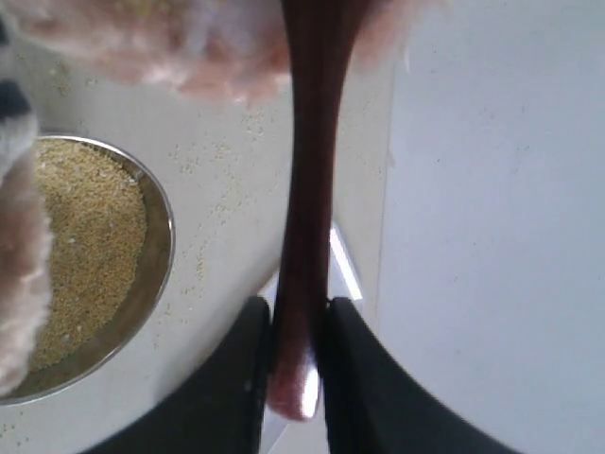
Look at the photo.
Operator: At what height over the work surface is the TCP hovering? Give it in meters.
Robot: Around 0.222m.
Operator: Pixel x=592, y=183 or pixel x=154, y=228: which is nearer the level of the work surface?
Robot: Pixel x=154, y=228.
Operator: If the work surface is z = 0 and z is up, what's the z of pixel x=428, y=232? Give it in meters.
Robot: Around 0.066m.
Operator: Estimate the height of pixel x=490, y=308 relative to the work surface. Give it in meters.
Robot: Around 0.154m.
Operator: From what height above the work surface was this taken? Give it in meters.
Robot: Around 0.286m.
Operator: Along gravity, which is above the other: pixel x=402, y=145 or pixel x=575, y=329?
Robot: Pixel x=575, y=329.
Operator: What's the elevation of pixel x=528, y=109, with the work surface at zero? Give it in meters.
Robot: Around 0.152m.
